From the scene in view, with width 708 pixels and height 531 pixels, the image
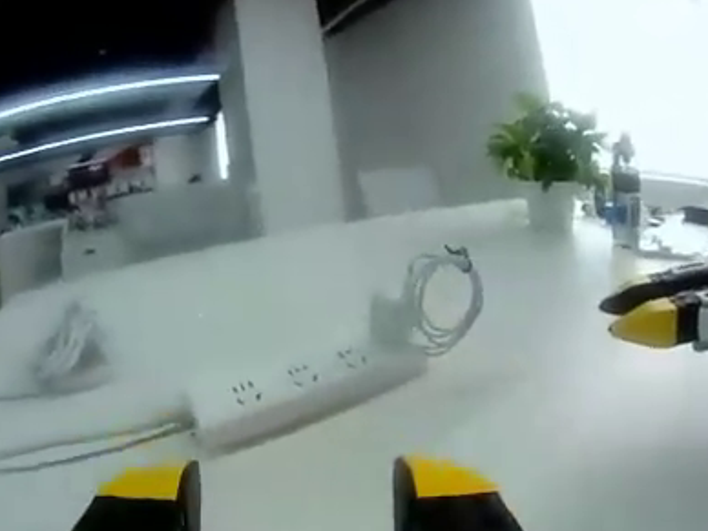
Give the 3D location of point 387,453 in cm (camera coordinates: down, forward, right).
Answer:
(11.0, 21.2, 2.3)

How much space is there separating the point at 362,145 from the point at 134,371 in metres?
3.039

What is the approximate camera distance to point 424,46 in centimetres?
241.9

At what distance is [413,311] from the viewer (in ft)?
0.983

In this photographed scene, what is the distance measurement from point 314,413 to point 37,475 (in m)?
0.200

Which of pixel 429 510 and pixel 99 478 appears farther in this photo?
pixel 99 478

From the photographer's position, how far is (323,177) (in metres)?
2.887

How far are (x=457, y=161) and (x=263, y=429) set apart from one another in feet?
8.349

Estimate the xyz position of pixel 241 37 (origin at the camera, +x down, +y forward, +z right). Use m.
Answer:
(-1.590, 2.289, -0.706)

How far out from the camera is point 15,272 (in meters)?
1.192

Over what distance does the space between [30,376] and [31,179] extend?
4.011 meters

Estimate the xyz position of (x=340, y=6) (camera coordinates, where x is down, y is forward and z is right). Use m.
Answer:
(-2.143, 2.731, -0.020)

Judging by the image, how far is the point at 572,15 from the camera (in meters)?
1.605

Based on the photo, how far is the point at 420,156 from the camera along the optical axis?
273.0 cm

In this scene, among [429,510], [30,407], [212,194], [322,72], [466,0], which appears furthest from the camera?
[322,72]

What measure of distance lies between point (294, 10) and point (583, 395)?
9.904 feet

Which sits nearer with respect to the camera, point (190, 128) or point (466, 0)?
point (466, 0)

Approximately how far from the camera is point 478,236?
29.83 inches

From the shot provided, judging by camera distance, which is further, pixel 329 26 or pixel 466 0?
pixel 329 26

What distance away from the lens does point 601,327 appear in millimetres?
337

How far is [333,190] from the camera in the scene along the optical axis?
294.8 cm

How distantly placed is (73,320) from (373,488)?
358 mm

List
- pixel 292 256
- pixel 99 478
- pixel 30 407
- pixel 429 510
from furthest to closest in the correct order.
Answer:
1. pixel 292 256
2. pixel 30 407
3. pixel 99 478
4. pixel 429 510
